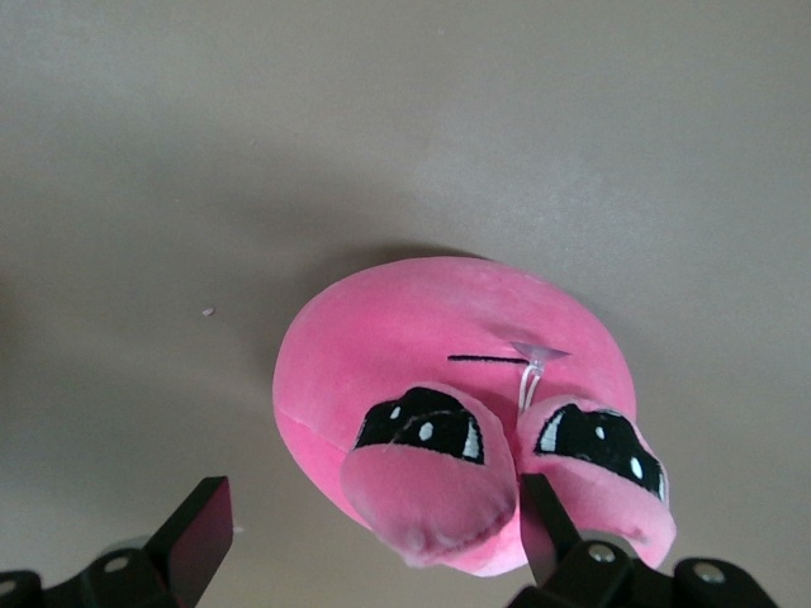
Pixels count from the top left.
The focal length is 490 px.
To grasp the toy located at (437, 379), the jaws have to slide right.
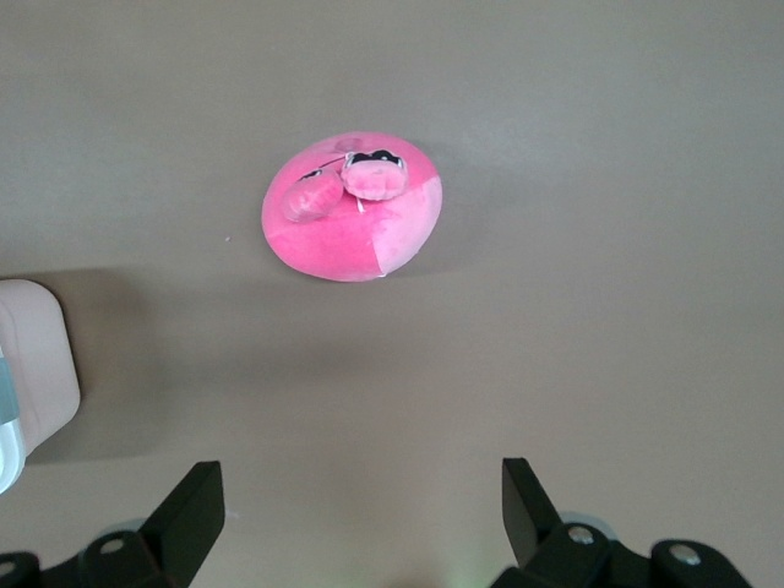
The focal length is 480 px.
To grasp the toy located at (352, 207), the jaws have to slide left.
